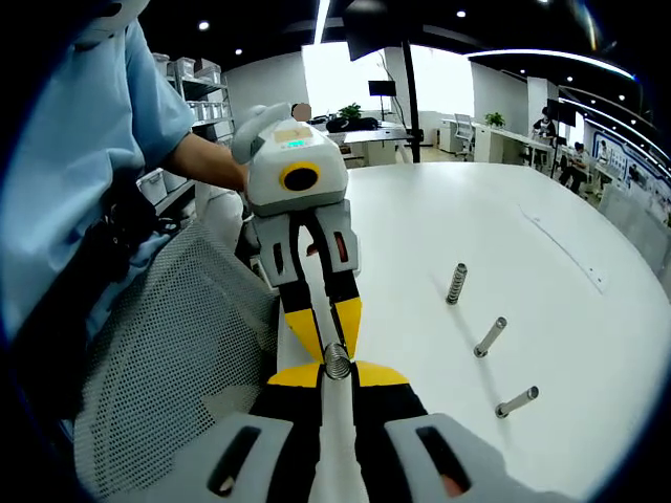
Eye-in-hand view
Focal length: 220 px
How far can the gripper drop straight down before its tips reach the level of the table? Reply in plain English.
I'd estimate 0.093 metres.

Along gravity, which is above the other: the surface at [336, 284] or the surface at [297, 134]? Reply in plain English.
The surface at [297, 134] is higher.

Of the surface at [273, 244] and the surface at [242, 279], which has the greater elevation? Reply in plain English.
The surface at [273, 244] is higher.

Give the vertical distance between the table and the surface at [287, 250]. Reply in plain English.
It's 0.124 metres up.

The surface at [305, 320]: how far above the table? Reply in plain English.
Its height is 0.091 metres.

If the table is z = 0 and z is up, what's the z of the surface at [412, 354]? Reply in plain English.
Its height is 0.000 metres.

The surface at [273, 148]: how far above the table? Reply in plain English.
Its height is 0.202 metres.

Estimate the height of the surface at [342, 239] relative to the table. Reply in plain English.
Its height is 0.121 metres.

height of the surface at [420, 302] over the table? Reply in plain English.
Its height is 0.000 metres.

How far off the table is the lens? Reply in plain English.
The camera is at 0.219 metres.

